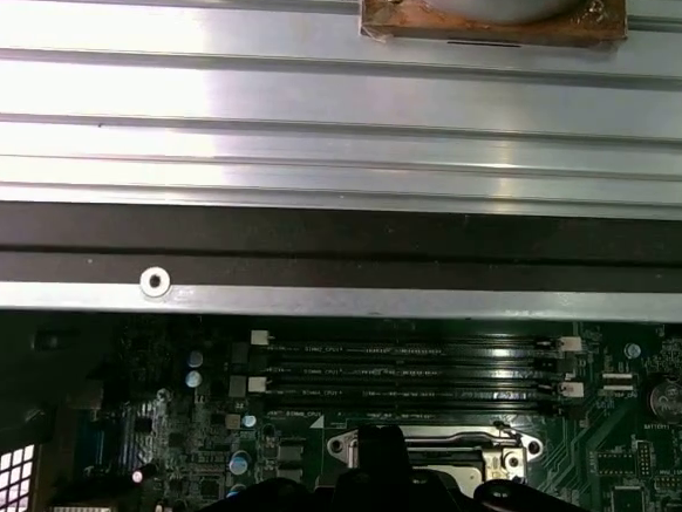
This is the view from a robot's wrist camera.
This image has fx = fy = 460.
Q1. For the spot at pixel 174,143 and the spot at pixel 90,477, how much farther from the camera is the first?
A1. That's about 2.4 inches.

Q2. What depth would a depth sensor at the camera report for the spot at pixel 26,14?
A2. Its depth is about 10.8 inches.

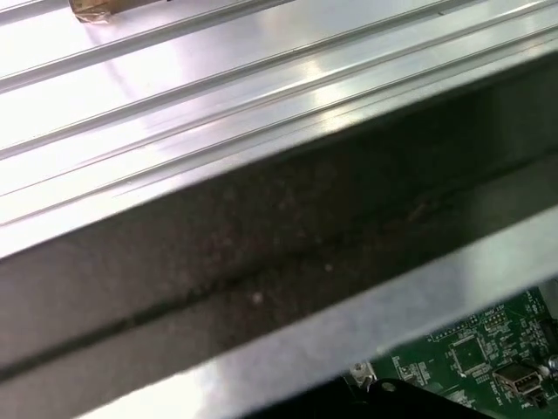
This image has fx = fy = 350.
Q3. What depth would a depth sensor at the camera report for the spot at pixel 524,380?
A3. Its depth is about 6.6 inches.

